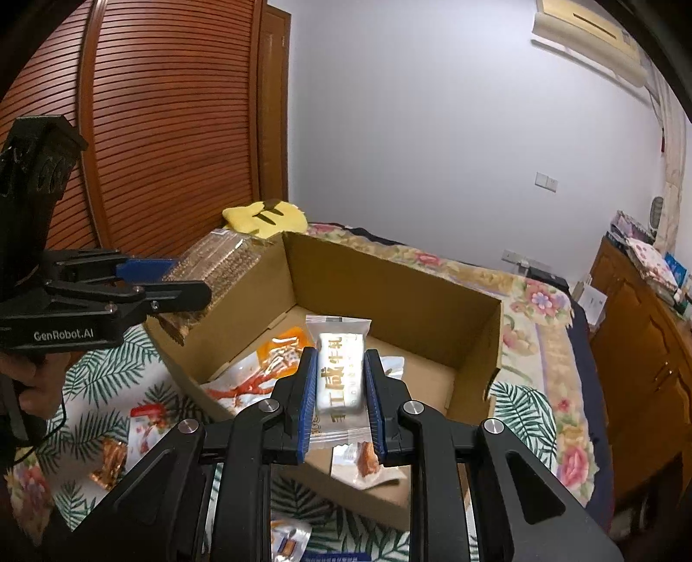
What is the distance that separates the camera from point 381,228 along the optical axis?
204.4 centimetres

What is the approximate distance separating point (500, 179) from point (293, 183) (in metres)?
1.652

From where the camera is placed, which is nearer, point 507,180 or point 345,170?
point 507,180

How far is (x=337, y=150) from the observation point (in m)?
1.840

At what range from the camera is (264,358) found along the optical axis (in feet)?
1.033

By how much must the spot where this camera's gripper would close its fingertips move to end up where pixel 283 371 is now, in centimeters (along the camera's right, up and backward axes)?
(-6.8, -6.6, -17.7)

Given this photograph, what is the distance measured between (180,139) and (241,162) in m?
0.324

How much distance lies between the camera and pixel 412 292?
1.023 ft

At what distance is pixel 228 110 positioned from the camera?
793mm

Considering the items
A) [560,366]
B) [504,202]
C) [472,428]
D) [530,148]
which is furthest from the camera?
[504,202]

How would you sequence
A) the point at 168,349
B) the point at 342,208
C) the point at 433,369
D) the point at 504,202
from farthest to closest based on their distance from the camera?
1. the point at 342,208
2. the point at 504,202
3. the point at 433,369
4. the point at 168,349

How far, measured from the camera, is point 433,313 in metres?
0.308

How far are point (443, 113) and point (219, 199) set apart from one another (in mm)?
1463

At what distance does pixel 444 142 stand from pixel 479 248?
802mm

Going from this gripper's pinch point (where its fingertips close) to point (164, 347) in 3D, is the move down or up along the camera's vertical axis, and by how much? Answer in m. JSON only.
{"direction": "down", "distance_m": 0.028}

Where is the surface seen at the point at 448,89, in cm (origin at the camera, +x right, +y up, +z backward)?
(70.6, 127.2, -125.9)

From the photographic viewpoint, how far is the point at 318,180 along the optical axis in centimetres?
205.0

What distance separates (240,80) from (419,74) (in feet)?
3.935

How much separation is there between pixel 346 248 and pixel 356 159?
1743 mm

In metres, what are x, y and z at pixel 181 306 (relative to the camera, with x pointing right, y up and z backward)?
(-0.094, -0.012, -0.139)

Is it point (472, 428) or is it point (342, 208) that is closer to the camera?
point (472, 428)

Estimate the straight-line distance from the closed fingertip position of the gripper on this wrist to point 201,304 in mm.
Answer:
92

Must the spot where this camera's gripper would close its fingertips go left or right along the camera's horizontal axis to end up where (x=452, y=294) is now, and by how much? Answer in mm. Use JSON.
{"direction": "right", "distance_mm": 128}

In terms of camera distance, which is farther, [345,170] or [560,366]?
[345,170]

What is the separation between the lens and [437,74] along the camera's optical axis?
1.229 m

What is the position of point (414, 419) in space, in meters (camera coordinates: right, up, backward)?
(0.023, -0.041, -0.072)

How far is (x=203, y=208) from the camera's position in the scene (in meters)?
0.875
